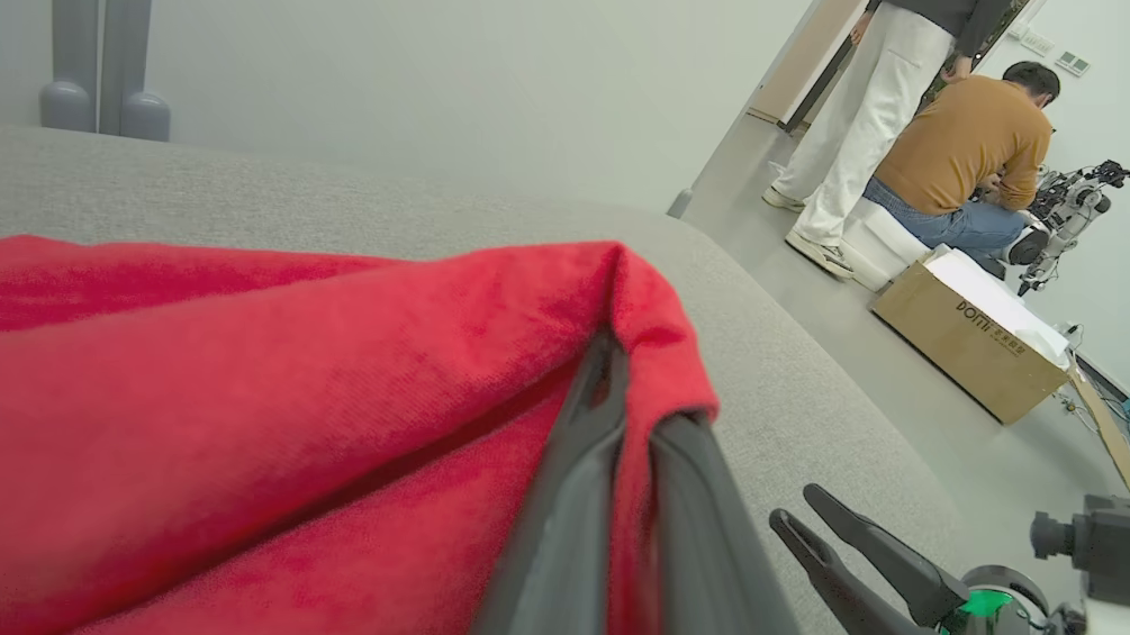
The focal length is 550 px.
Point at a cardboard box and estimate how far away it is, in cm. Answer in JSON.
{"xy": [968, 334], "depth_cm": 180.8}
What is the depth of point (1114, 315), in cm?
301.3
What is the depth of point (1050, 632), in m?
0.221
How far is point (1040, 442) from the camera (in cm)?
185.6
